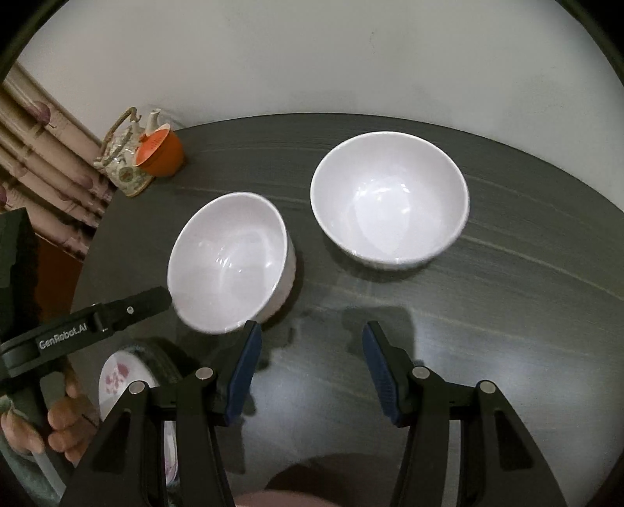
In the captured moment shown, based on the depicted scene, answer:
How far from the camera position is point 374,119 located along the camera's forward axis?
26.4 centimetres

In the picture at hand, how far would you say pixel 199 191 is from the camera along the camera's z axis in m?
0.296

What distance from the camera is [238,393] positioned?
75 mm

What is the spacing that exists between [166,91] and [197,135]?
0.121 m

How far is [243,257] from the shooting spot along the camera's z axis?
0.221m

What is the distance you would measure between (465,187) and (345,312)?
13.4cm

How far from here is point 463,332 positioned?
0.522 feet

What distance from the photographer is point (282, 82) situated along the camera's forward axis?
0.847ft

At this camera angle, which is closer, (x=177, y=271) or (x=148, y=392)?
(x=148, y=392)

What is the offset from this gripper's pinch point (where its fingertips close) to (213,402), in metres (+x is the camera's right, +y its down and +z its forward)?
(-0.034, 0.010, -0.063)

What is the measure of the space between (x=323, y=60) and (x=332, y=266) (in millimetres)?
244

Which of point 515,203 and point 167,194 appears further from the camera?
point 167,194

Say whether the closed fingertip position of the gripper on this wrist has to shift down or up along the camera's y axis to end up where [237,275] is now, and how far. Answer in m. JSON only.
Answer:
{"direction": "up", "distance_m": 0.026}

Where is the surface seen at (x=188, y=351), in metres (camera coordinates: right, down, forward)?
(-0.134, 0.094, 0.223)

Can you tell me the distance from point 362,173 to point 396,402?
0.182 metres

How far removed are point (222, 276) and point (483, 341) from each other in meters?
0.239

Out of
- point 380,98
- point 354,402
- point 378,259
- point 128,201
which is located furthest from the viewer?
point 128,201

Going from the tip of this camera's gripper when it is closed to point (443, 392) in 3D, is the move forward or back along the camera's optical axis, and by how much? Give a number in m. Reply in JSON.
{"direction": "back", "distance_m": 0.066}

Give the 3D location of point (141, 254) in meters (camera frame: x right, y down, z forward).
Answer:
(-0.255, -0.014, 0.294)

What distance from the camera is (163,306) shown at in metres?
0.153

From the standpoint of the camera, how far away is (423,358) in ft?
0.532

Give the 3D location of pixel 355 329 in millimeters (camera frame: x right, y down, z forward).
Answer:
(34, 53, 187)

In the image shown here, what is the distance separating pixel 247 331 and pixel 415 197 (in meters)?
0.173

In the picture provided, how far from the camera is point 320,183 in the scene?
0.580ft

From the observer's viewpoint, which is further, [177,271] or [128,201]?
[128,201]

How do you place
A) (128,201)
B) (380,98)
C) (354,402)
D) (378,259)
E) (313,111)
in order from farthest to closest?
(128,201) > (313,111) > (380,98) > (354,402) > (378,259)

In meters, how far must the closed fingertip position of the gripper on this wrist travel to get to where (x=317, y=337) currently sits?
0.068
